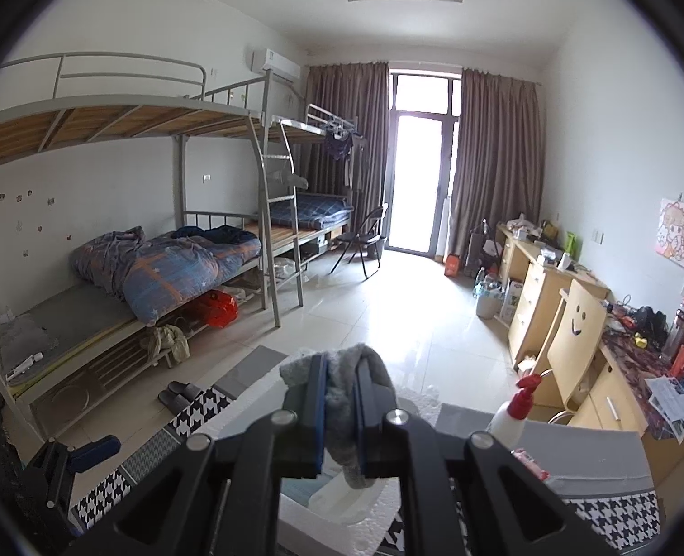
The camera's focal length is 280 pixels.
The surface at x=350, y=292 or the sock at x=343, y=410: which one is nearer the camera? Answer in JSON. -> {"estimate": "sock at x=343, y=410"}
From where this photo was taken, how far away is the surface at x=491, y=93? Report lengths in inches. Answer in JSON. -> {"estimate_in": 101.2}
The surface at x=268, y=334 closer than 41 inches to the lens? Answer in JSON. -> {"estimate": false}
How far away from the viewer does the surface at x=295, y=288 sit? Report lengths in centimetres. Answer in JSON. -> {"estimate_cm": 255.2}
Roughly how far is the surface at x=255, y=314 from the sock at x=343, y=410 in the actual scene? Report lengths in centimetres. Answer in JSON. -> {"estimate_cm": 209.4}
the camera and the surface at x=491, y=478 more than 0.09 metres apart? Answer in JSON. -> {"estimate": false}
